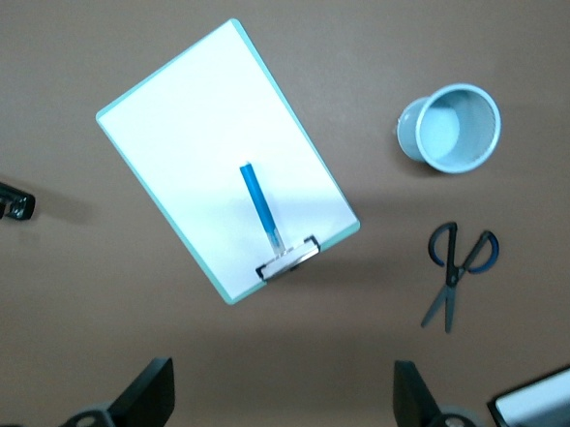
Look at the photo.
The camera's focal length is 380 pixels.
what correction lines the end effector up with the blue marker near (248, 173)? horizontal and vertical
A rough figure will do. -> 0.07m to the left, 0.10m up
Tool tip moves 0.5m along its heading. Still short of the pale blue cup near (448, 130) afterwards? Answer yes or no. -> No
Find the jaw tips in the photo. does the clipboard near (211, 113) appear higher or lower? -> Higher
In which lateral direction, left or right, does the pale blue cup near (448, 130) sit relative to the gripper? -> Right
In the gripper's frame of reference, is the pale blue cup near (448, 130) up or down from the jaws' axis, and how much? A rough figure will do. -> 0.16m up
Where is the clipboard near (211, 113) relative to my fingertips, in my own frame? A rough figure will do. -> 0.12m to the left, 0.18m up, 0.34m forward
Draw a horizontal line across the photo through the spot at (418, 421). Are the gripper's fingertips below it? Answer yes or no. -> No
